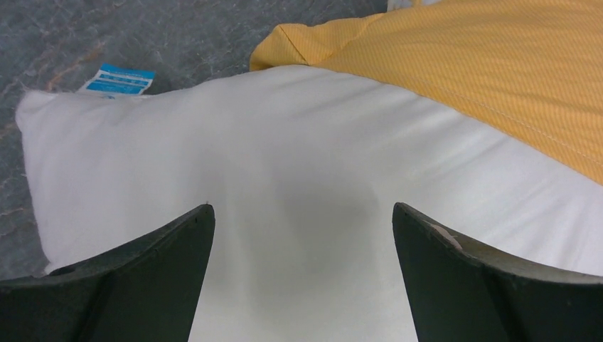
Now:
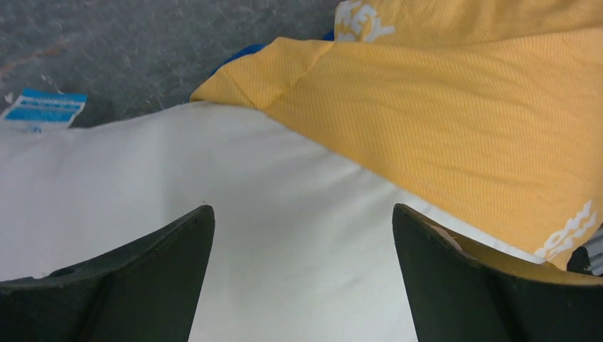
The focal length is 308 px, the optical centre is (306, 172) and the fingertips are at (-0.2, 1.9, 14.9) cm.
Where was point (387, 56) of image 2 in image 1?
[444, 10]
